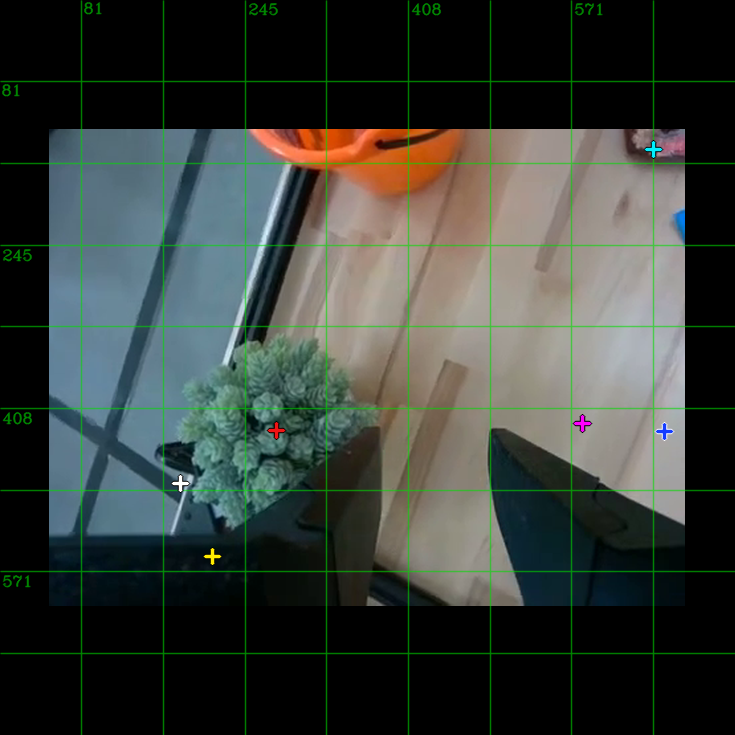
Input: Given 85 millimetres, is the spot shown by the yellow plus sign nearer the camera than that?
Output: yes
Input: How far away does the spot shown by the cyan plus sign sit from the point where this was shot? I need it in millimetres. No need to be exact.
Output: around 304 millimetres
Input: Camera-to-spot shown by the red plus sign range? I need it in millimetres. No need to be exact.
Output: around 290 millimetres
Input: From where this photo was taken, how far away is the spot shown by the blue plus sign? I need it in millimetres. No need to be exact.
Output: around 309 millimetres
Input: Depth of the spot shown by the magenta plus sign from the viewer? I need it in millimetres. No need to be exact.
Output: around 332 millimetres
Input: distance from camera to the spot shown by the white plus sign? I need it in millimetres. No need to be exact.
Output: around 1592 millimetres
